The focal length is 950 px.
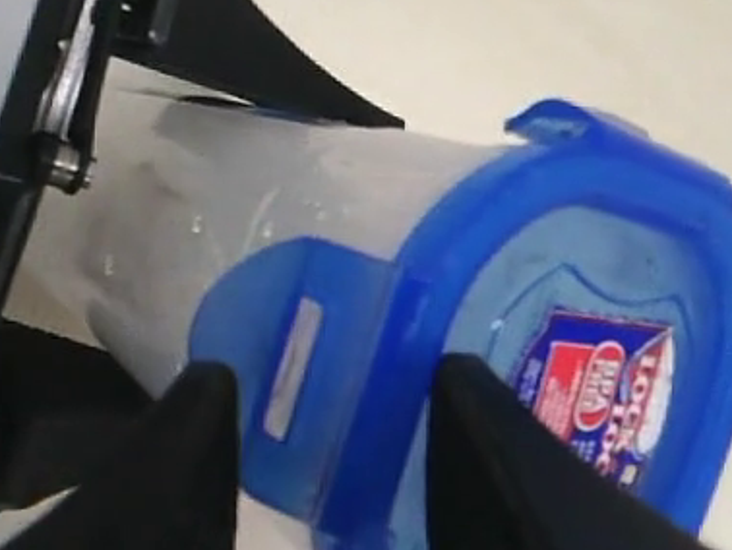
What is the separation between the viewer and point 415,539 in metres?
0.121

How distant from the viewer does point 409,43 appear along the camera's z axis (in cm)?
28.9

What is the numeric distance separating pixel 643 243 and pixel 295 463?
0.056 m

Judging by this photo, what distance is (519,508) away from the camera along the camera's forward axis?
0.272ft

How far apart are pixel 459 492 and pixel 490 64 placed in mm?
212

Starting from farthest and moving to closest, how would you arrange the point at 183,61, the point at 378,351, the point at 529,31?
the point at 529,31 > the point at 183,61 > the point at 378,351

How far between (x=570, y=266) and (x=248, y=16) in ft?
0.194

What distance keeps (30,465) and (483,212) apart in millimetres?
82

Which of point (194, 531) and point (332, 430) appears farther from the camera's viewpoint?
point (332, 430)

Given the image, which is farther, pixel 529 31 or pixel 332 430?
pixel 529 31

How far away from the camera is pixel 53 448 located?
147 millimetres

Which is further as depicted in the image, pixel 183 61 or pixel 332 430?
pixel 183 61

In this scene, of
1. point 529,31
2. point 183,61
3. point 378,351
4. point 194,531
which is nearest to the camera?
point 194,531

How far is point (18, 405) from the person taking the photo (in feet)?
0.469

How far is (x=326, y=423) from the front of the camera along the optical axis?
0.371 feet

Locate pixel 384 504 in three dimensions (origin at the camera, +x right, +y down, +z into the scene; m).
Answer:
(0.002, 0.027, 0.114)

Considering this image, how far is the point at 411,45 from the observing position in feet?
0.947

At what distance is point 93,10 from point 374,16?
6.68 inches

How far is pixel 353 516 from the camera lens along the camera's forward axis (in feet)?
0.367

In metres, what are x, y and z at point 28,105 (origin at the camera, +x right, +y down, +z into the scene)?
(-0.046, -0.023, 0.126)

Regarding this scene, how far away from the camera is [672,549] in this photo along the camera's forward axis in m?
0.077

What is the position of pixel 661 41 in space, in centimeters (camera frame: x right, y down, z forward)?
(9.1, -7.3, 30.0)

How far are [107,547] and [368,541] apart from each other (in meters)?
0.045
